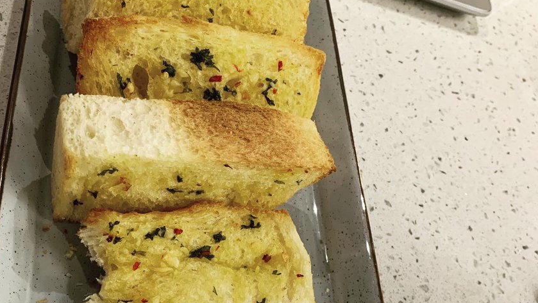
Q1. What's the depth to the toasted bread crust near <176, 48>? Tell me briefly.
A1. The estimated depth of the toasted bread crust near <176, 48> from the camera is 30.3 cm.

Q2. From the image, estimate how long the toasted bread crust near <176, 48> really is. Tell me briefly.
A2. Tip to tip, the toasted bread crust near <176, 48> measures about 10.2 cm.

